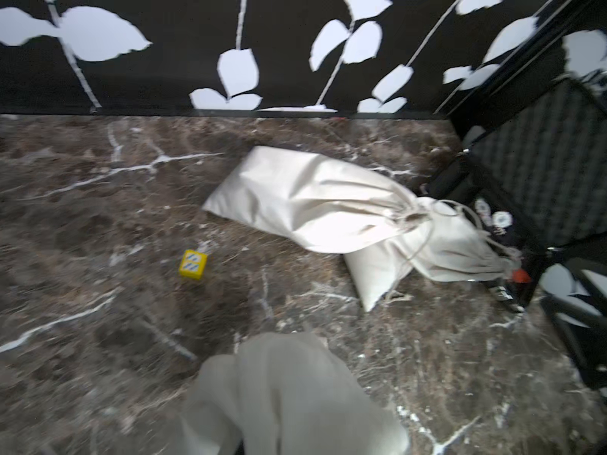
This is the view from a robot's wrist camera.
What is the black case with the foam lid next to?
the cloth drawstring bags

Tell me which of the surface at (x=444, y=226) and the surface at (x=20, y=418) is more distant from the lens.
The surface at (x=444, y=226)

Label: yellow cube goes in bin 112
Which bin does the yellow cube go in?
bin 112

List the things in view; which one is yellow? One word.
cube

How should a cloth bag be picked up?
grip the gathered neck gently

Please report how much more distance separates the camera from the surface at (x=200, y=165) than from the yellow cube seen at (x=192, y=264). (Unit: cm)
9.0 cm

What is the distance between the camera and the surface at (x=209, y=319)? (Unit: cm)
35.6 cm

